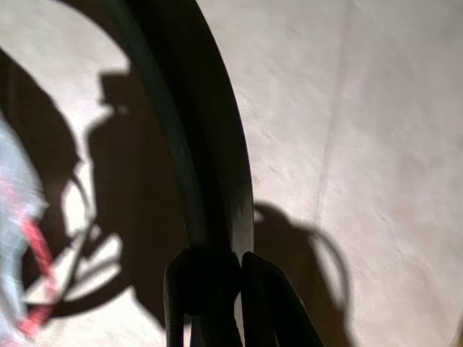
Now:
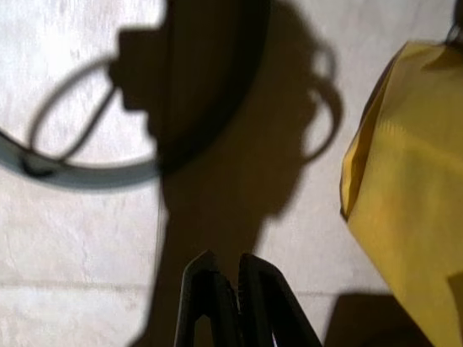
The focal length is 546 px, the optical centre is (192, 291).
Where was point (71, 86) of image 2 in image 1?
hidden
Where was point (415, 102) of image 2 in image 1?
out of view
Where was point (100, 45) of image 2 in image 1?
hidden
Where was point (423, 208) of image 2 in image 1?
out of view
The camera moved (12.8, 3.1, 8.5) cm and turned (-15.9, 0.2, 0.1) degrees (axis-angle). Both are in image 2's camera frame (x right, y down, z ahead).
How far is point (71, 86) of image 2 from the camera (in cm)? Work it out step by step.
Same point in image 1: hidden, so can't triangulate
Depth by eye ~ 42.0 cm
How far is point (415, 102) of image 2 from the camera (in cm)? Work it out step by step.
Same point in image 1: out of view, so can't triangulate
Depth by eye ~ 37.9 cm
